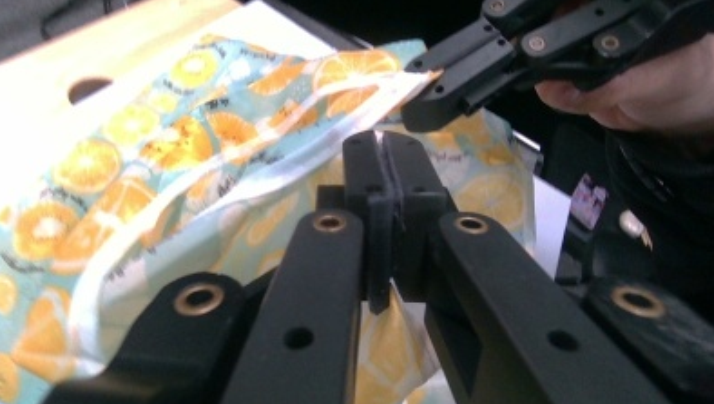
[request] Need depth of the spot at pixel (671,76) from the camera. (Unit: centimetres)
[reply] 18.4cm.
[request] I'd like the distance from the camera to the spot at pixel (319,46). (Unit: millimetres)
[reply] 523mm.
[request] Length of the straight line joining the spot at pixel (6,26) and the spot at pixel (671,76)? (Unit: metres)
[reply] 1.576m.
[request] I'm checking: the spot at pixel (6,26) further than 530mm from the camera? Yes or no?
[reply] Yes.
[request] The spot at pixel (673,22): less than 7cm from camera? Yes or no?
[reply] No.
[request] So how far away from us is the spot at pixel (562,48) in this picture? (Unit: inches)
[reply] 6.4in.
